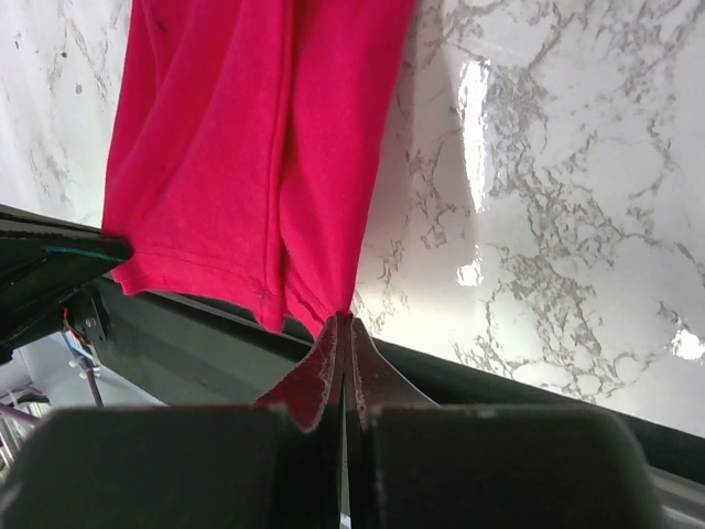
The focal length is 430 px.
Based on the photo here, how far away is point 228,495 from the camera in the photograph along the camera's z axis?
3.0cm

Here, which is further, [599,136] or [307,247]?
[307,247]

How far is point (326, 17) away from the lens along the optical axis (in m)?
0.16

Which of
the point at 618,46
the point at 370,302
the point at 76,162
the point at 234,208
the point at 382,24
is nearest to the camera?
the point at 618,46

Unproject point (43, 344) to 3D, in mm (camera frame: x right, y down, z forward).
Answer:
(-454, 116, 630)

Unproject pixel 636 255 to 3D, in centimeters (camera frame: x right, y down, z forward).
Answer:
(9.6, -0.4, 14.3)

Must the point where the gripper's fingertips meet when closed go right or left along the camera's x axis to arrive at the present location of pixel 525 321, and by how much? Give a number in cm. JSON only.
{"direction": "right", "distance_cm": 7.4}

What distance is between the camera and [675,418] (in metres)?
0.15

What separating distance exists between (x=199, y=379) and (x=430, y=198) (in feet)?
0.89

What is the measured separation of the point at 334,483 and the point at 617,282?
132mm

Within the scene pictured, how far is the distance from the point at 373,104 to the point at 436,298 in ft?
0.29

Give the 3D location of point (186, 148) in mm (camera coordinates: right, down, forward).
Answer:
(-80, -57, 210)

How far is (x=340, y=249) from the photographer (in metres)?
0.16

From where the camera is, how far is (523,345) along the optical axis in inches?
7.06

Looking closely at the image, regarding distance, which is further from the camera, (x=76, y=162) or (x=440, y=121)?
(x=76, y=162)

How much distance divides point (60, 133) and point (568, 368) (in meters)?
0.42

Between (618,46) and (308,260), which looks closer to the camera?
(618,46)

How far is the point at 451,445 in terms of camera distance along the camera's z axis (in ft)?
0.10

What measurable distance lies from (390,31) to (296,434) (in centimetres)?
15.2

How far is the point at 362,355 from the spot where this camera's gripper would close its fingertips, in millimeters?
45

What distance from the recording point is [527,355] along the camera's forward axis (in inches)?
7.10

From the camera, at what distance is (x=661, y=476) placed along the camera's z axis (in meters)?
0.17

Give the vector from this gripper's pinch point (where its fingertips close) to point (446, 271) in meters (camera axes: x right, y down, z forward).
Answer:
(0.044, -0.018, 0.040)

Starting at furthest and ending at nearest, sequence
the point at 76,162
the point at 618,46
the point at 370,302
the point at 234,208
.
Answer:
the point at 76,162 → the point at 370,302 → the point at 234,208 → the point at 618,46

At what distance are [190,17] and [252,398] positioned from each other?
0.809 ft

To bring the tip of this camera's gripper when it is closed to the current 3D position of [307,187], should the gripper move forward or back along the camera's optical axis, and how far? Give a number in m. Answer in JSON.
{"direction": "forward", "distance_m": 0.021}

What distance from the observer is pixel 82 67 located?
12.05 inches
